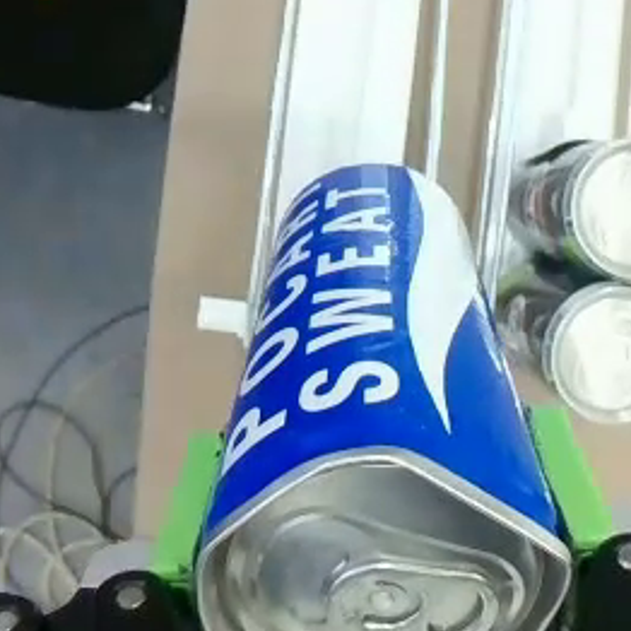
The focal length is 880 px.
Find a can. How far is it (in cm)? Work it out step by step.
Location: (612, 208)
Opposite edges: (605, 143), (605, 273)
Apparent span = 273 - 143 = 130 px
Actual span ≈ 5.1 cm
Depth = focal length * actual span / apparent span = 880 * 5.1 / 130 = 34.5 cm
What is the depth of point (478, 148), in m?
0.47
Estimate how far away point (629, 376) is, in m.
0.33
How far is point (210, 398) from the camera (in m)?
0.48
